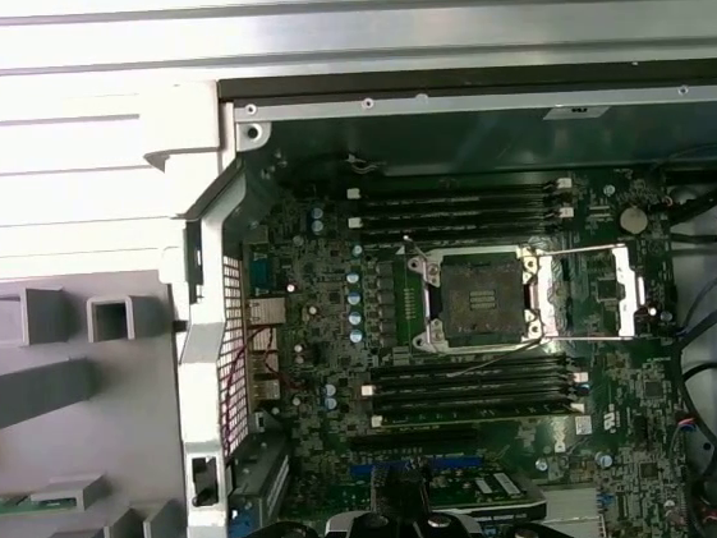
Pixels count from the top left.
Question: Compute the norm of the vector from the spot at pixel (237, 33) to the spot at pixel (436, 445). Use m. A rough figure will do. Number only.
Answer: 0.34

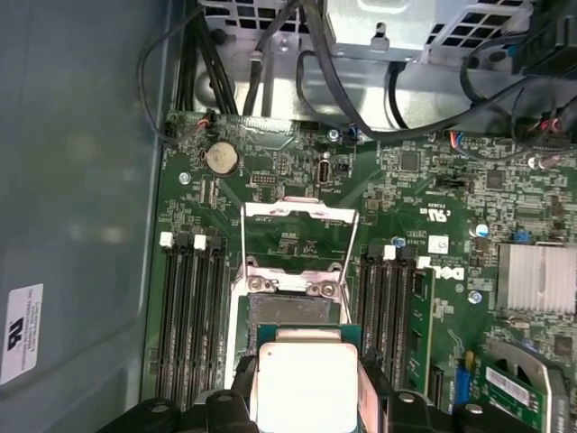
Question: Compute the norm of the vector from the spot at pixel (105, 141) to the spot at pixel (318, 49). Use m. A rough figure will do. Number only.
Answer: 0.11

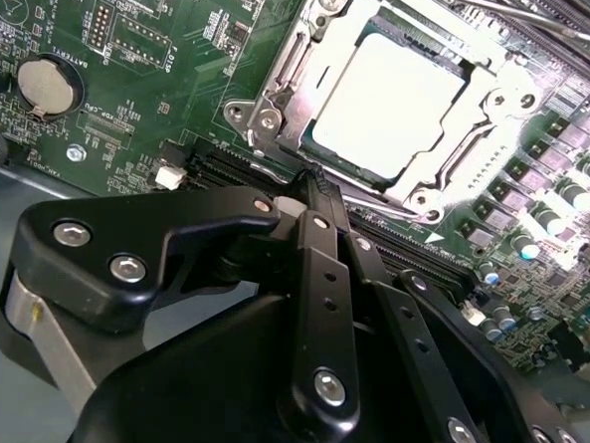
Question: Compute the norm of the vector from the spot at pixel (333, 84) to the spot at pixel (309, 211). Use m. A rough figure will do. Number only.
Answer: 0.05

